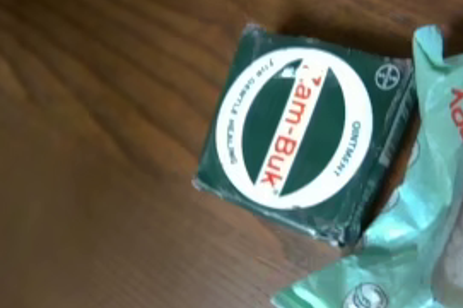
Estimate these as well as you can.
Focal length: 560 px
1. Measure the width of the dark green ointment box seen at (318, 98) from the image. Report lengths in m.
Close to 0.063 m.
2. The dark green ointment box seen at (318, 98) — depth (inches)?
The camera is 7.4 in from the dark green ointment box seen at (318, 98).
